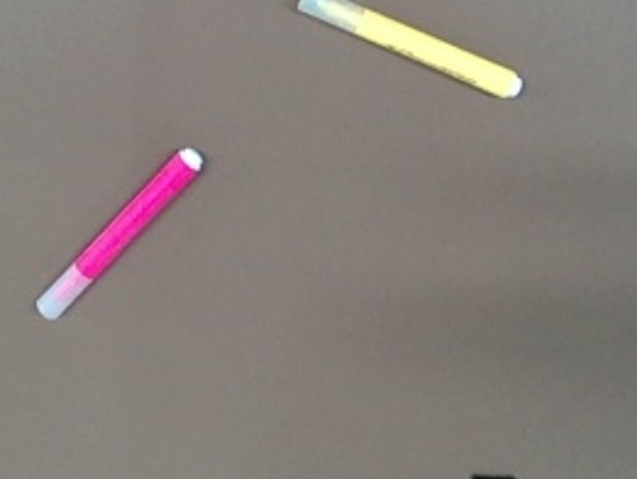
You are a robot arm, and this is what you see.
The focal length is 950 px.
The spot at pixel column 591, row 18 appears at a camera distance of 0.53 meters.
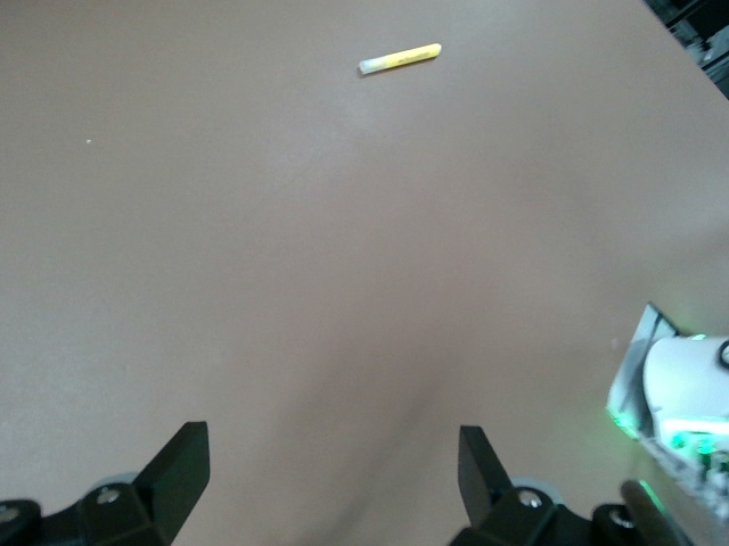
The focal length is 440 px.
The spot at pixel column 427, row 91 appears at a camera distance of 0.59 meters.
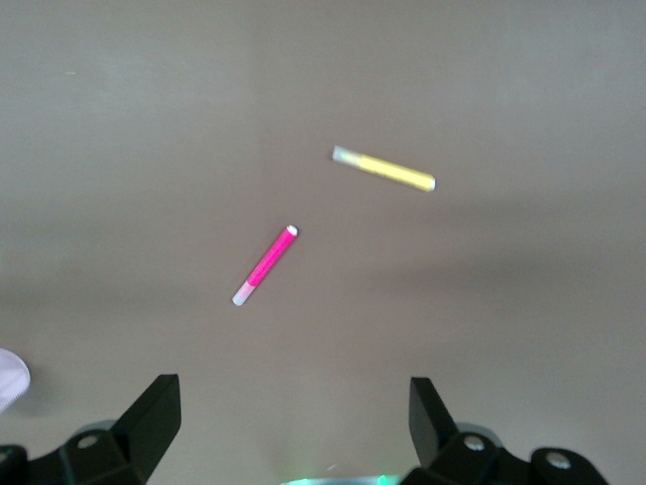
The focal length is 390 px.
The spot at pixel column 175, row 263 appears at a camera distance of 0.52 meters.
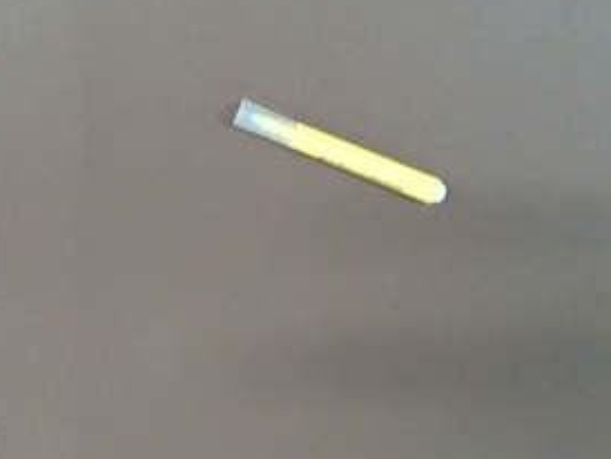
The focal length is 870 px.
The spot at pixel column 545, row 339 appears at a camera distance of 0.57 meters.
